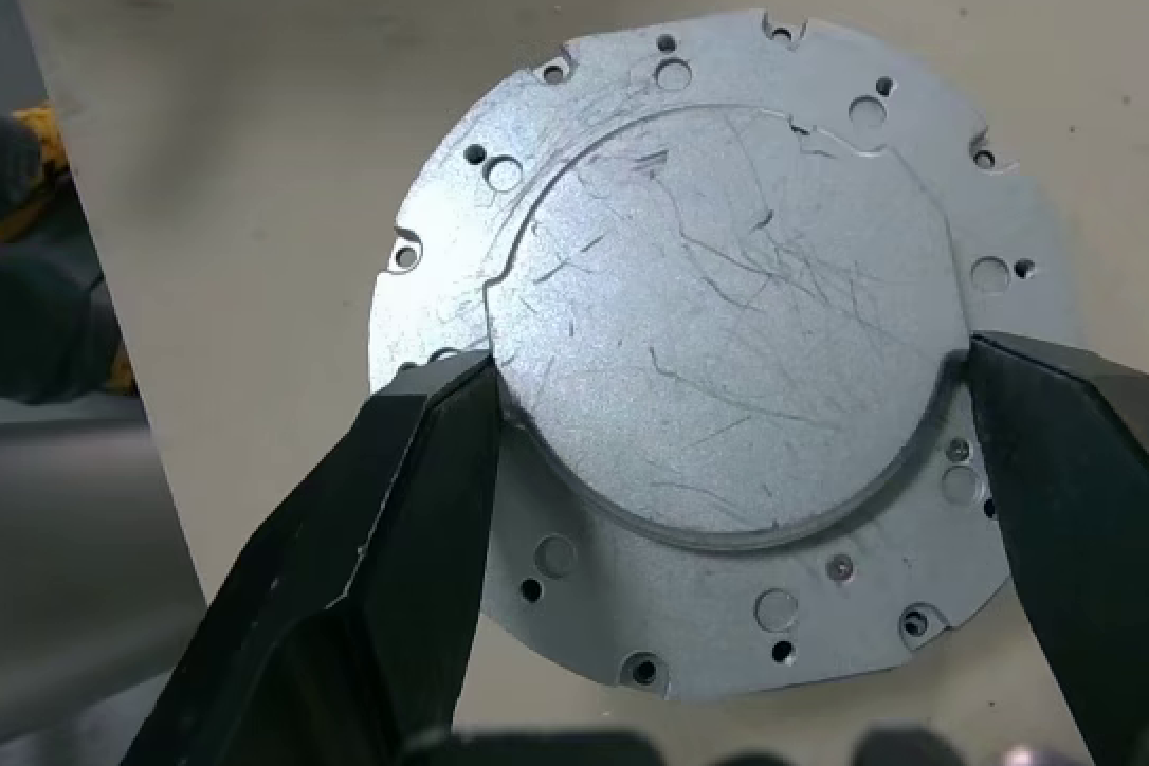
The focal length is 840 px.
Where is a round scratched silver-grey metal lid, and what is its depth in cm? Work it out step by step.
Pixel: (714, 341)
Edges: (670, 23), (784, 689)
Apparent span = √((784 - 670)² + (689 - 23)²) = 676 px
Physical span ≈ 8.5 cm
Depth = focal length × physical span / apparent span = 840 × 8.5 / 676 = 10.6 cm
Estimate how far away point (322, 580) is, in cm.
6.1
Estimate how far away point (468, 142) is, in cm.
11.2
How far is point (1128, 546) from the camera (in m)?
0.07
